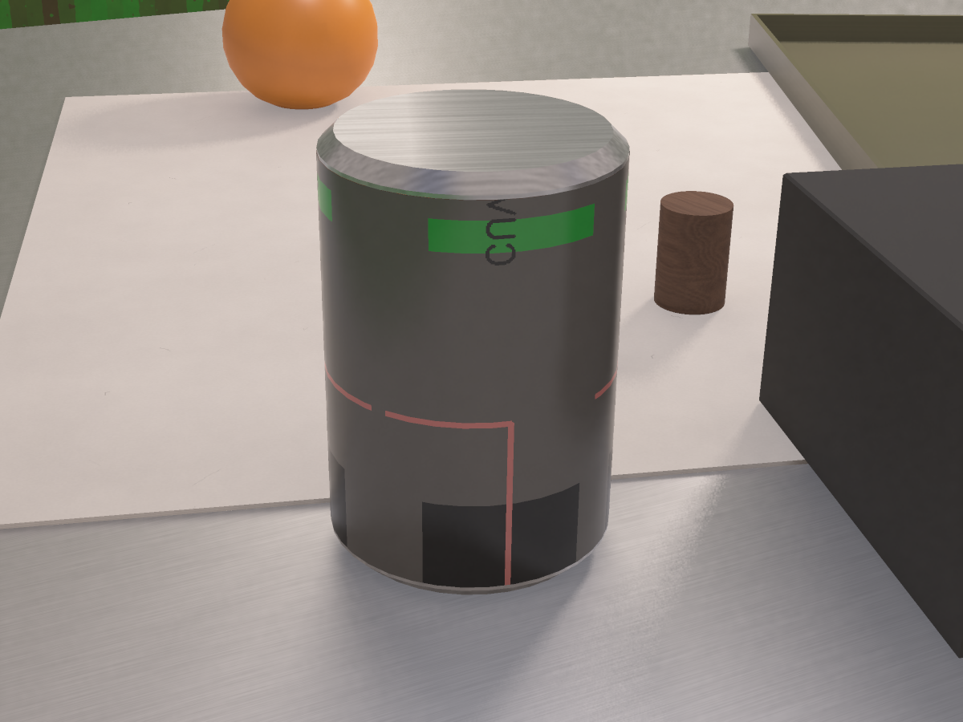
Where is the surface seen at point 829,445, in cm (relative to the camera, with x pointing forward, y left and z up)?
(40.5, -9.7, -2.4)

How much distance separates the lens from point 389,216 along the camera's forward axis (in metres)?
0.319

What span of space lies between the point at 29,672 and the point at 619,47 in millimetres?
626

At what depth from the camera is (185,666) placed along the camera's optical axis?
0.338 metres

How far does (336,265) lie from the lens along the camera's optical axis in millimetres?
338

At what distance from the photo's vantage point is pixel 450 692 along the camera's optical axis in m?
0.330

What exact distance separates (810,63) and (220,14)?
37.9 cm

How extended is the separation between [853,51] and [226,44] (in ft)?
1.212

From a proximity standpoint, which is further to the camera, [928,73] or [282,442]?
[928,73]

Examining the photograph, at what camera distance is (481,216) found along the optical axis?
314 mm

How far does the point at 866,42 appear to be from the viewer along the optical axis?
2.869 ft

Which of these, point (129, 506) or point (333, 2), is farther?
point (333, 2)

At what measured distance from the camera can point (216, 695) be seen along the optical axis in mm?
329

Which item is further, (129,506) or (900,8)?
(900,8)

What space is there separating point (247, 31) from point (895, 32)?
15.77 inches

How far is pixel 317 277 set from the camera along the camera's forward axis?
0.545 metres

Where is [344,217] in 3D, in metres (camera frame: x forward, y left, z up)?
(0.329, 0.031, 0.032)
